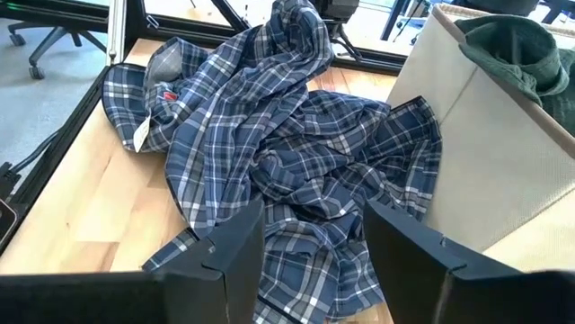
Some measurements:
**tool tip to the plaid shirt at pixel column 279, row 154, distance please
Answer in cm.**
Around 23.1 cm, I'd say.

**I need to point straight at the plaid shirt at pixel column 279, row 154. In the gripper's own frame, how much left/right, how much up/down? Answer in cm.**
Move 2.3 cm to the left and 5.3 cm down.

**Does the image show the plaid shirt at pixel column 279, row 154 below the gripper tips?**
No.

